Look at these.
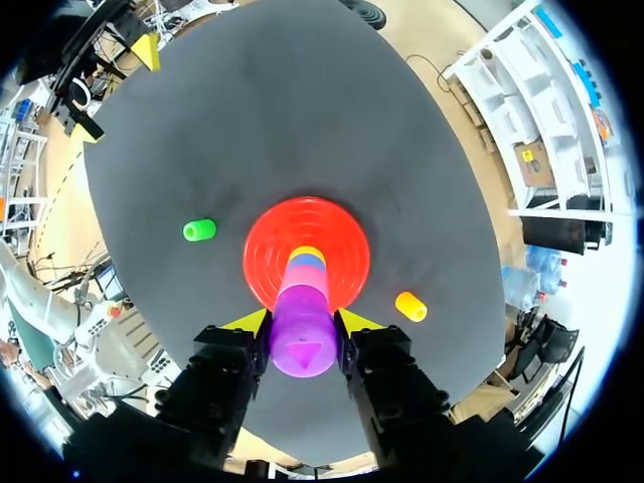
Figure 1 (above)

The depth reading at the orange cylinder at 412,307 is 27 centimeters.
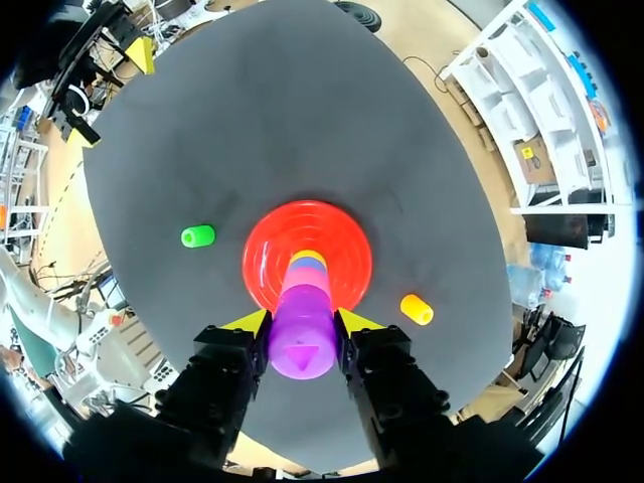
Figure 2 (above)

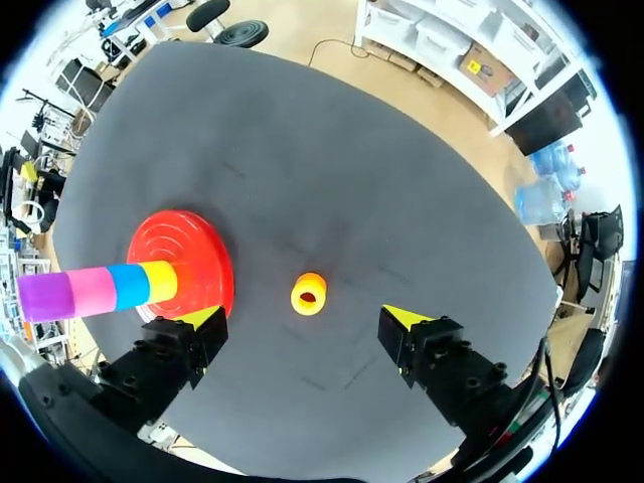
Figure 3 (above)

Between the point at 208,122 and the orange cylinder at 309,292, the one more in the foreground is the orange cylinder at 309,292.
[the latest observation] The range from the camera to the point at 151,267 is 18 centimeters.
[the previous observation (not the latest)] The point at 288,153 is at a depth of 28 centimeters.
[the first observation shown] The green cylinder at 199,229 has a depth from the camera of 24 centimeters.
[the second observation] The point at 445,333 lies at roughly 30 centimeters from the camera.
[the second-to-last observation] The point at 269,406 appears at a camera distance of 30 centimeters.
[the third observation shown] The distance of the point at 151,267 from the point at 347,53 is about 155 centimeters.
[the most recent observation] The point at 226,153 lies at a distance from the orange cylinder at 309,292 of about 19 centimeters.
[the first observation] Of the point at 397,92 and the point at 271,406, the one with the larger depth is the point at 271,406.
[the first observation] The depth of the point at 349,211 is 29 centimeters.
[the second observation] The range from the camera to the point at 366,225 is 29 centimeters.
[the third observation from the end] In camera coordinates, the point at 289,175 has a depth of 28 centimeters.
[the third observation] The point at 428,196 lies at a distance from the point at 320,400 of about 28 centimeters.
